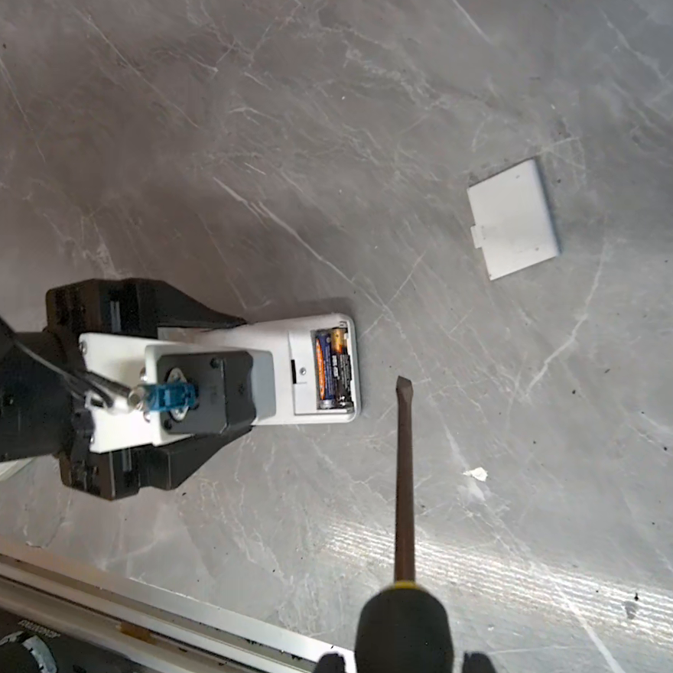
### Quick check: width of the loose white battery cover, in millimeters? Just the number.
42

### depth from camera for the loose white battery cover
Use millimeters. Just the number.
278

